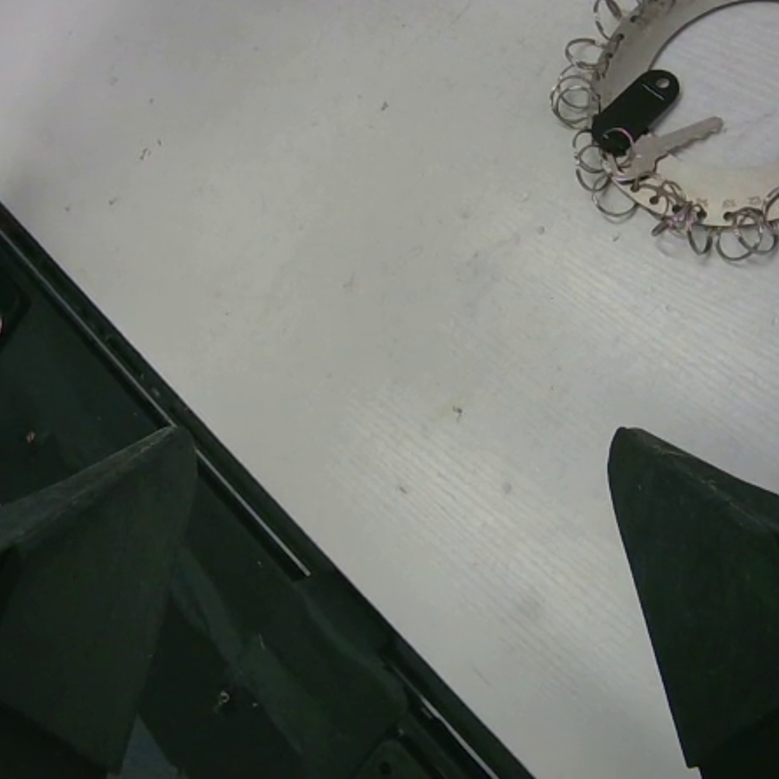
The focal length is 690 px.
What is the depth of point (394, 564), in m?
0.35
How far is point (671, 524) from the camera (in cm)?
11.4
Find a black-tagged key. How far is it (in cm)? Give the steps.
Pixel: (645, 104)
Endpoints: (598, 145), (674, 75)
Span in pixels = √((674 - 598)² + (145 - 75)²) = 103 px
Real span ≈ 4.9 cm
Depth = focal length × real span / span in pixels = 690 × 4.9 / 103 = 32.8 cm
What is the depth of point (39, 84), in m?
0.58
